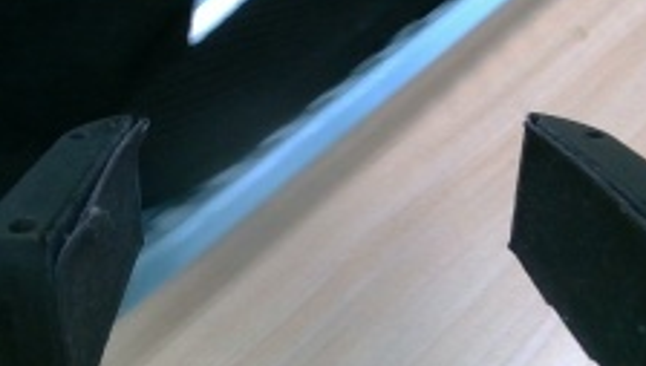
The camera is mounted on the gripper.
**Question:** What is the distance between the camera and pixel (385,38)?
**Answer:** 0.157 m

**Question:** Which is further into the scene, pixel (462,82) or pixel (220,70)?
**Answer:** pixel (462,82)

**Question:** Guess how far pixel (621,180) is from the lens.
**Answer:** 0.083 m

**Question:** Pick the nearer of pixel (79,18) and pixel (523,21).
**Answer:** pixel (79,18)

